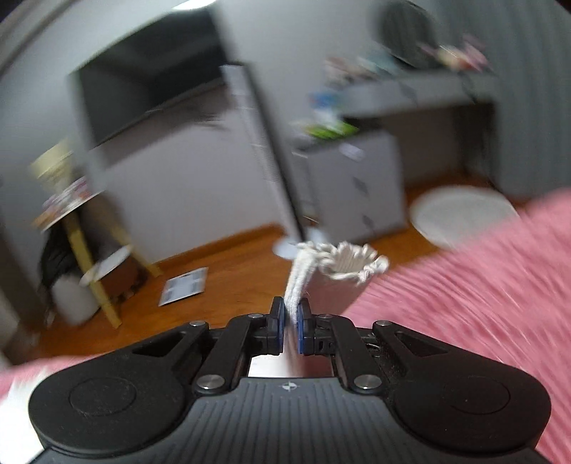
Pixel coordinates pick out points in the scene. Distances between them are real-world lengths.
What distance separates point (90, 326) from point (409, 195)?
221.7 cm

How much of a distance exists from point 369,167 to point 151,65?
123.4 cm

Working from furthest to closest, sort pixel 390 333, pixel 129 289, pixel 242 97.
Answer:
pixel 129 289
pixel 242 97
pixel 390 333

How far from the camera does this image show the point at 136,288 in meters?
1.57

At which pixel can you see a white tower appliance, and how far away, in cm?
(264,153), 114.4 cm

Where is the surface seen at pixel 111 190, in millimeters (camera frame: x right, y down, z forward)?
(-1137, -323, 1410)

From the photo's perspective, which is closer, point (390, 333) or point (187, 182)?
point (390, 333)

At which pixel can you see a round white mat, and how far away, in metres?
(460,214), 1.102 metres

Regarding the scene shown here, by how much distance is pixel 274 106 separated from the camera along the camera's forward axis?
4.028 ft

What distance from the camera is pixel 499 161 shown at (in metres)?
1.05

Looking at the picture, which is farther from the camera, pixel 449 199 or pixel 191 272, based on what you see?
pixel 191 272

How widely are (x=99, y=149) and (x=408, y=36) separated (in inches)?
74.03

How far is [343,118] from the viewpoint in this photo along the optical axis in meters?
1.16

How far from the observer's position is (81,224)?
4.607 ft

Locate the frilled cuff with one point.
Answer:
(353,262)

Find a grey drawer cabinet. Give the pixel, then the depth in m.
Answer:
[353,185], 1.046 m

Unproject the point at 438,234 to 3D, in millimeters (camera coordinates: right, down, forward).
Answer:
(666, -26, 1033)

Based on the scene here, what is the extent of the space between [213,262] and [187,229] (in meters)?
0.28

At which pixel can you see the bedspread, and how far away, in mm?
(482, 286), 225 mm

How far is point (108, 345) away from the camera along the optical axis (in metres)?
1.14

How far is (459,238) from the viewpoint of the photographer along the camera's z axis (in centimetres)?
95.7

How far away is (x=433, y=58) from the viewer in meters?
0.96
